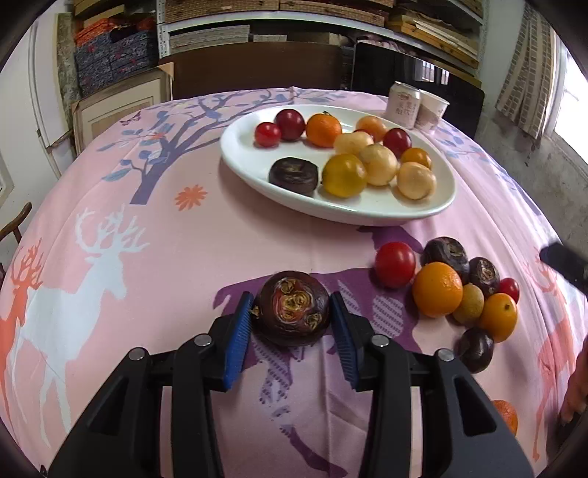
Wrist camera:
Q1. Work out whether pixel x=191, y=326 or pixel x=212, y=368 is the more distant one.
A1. Pixel x=191, y=326

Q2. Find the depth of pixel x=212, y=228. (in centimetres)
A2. 17.0 centimeters

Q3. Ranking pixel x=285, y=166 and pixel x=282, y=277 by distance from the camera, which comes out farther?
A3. Pixel x=285, y=166

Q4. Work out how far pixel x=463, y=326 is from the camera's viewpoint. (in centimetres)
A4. 12.3 centimeters

